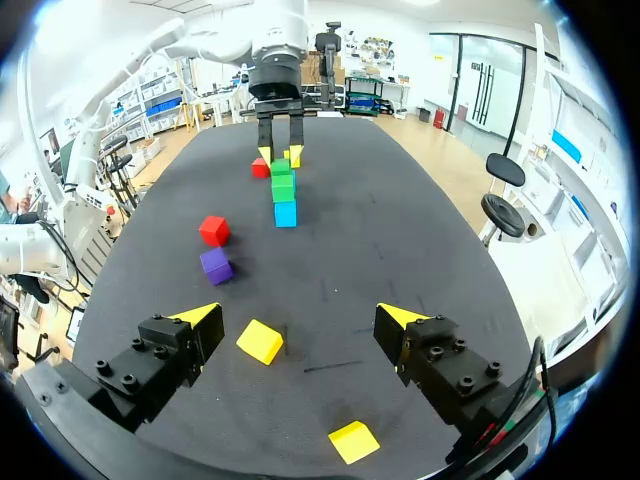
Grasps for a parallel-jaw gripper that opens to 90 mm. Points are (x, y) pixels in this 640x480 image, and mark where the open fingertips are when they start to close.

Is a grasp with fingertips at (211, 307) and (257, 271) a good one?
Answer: No

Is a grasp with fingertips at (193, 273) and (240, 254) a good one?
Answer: Yes

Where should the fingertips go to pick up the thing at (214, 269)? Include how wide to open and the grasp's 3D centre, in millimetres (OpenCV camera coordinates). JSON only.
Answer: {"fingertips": [[202, 278], [237, 261]], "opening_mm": 52, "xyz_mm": [-108, 47, 245]}

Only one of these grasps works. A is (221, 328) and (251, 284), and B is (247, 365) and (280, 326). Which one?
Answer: B

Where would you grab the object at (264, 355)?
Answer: [[244, 316], [285, 376]]

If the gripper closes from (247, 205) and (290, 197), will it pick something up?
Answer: No

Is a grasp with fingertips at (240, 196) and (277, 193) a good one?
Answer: No

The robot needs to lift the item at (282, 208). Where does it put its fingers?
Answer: [[266, 203], [302, 200]]

